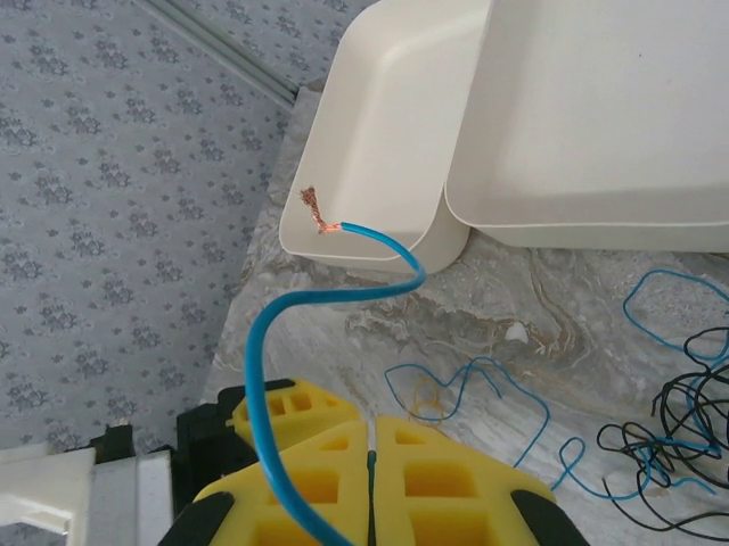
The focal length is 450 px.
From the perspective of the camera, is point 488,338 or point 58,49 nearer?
point 488,338

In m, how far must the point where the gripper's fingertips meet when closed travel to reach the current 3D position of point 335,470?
0.02

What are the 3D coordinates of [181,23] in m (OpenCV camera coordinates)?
(-0.312, -0.424, 0.745)

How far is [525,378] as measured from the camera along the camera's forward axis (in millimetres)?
380

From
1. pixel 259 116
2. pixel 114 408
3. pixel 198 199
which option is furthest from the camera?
pixel 259 116

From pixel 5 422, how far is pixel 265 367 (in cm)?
36.3

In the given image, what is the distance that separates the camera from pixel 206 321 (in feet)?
2.65

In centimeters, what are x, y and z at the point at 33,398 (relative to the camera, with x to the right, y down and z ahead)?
(-47.6, 17.9, 63.0)

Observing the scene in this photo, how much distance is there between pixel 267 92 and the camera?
0.87 meters

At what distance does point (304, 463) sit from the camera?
0.07m

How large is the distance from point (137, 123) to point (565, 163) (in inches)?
25.56

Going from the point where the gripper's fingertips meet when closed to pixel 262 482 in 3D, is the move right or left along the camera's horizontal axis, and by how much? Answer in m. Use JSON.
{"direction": "left", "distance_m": 0.017}

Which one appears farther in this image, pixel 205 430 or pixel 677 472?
pixel 677 472

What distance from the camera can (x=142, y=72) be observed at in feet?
2.35

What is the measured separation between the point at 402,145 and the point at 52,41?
0.53 metres

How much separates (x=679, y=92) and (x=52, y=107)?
76.7 centimetres

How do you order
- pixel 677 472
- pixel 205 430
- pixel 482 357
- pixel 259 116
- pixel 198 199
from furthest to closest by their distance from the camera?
pixel 259 116, pixel 198 199, pixel 482 357, pixel 677 472, pixel 205 430

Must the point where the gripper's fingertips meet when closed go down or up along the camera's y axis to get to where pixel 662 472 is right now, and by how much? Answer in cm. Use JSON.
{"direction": "down", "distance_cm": 9.8}

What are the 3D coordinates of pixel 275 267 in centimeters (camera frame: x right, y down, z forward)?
(-14.4, -0.9, 70.5)

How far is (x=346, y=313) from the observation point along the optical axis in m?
0.56

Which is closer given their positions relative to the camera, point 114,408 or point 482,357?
point 482,357

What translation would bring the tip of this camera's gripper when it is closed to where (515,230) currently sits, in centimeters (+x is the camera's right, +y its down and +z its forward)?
(11.8, -7.0, 26.1)

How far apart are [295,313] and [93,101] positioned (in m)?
0.45

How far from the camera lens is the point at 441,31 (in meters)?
0.59

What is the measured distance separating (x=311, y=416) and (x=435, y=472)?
0.511ft

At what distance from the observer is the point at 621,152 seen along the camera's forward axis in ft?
1.24

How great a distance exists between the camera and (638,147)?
371 millimetres
